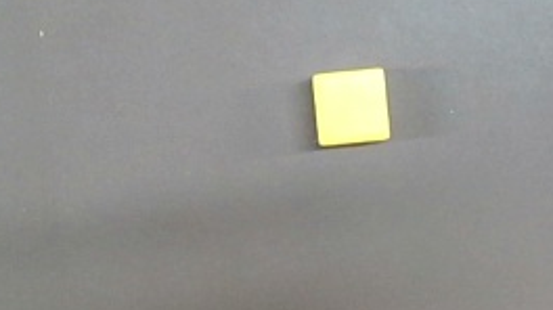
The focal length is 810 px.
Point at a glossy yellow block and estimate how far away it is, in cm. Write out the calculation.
Position in the image: (350, 95)
Endpoints: (348, 72), (355, 143)
Span in pixels = √((355 − 348)² + (143 − 72)²) = 71 px
Real span ≈ 5.0 cm
Distance from the camera = focal length × real span / span in pixels = 810 × 5.0 / 71 = 57.0 cm
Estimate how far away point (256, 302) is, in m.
0.634
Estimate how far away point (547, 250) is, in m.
0.628
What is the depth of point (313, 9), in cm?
60.3
